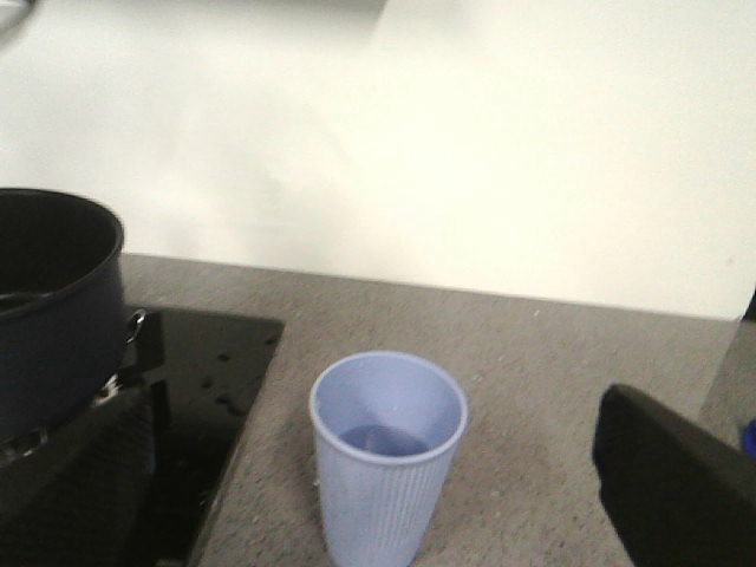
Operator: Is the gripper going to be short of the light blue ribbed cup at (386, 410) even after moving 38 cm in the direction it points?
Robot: no
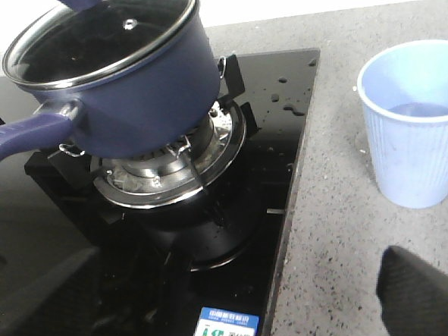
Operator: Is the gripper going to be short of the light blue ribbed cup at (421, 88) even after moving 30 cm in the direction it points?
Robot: no
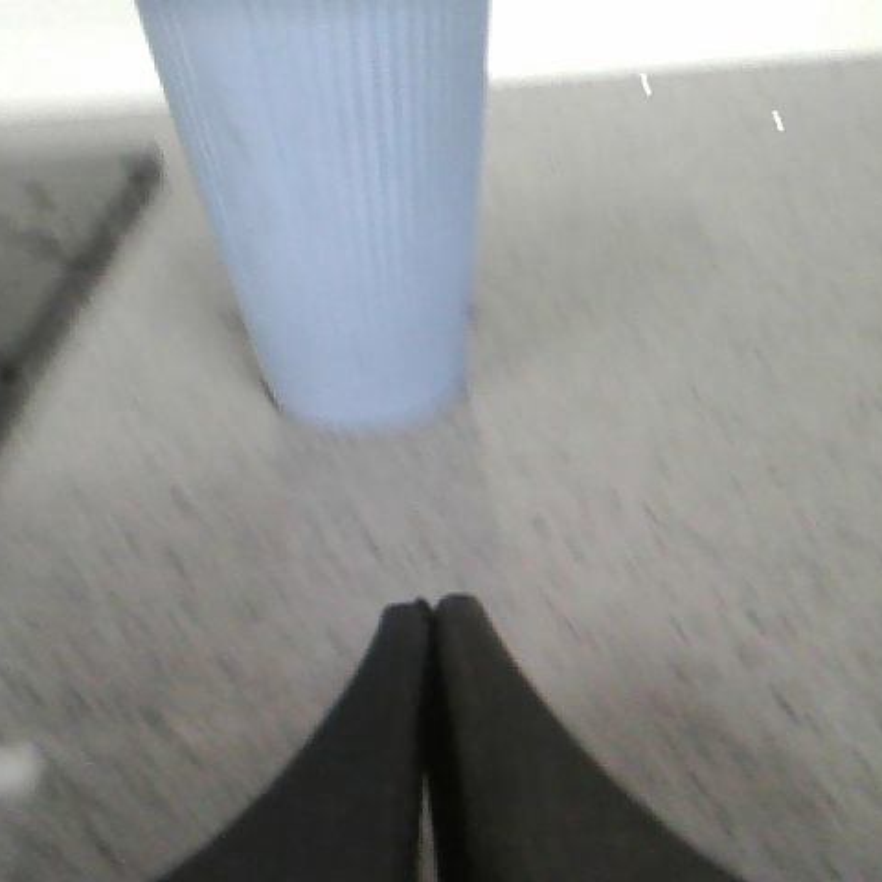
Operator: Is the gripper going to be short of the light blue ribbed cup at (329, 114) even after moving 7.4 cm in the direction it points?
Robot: yes
